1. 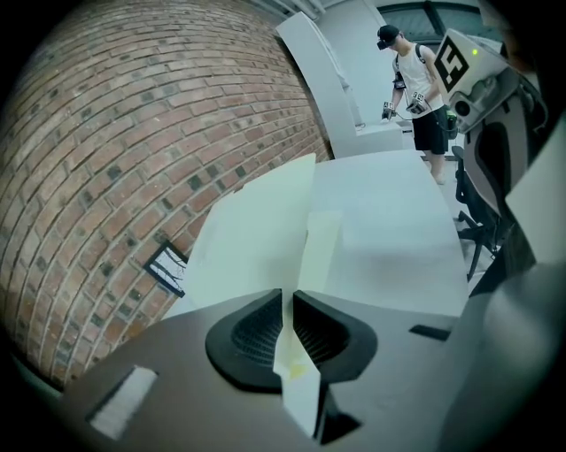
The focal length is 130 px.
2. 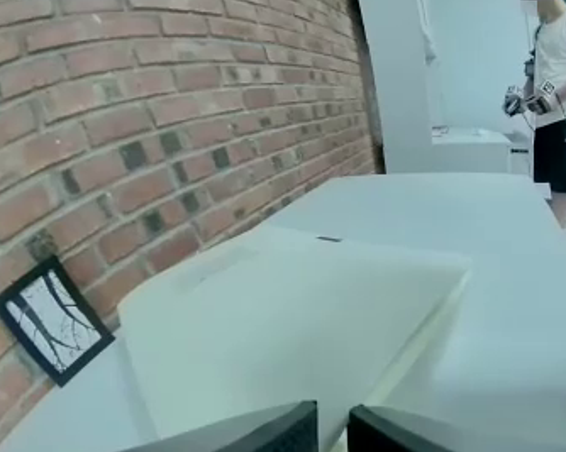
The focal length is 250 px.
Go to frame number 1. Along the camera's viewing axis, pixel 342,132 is 36 inches out.
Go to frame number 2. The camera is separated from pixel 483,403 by 5 inches.
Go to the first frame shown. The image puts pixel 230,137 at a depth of 18 inches.
